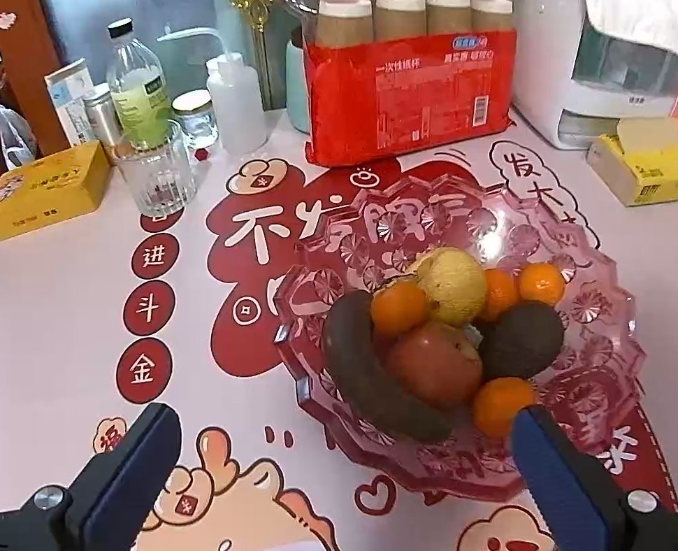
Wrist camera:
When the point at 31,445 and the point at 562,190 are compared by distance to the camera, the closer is the point at 31,445.
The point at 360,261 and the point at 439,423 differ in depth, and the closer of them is the point at 439,423.
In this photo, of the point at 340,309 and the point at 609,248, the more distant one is the point at 609,248.
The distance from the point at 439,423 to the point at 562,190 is 0.37 m.
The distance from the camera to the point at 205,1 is 0.49 m.
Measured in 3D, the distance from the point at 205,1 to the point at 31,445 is 0.58 m.
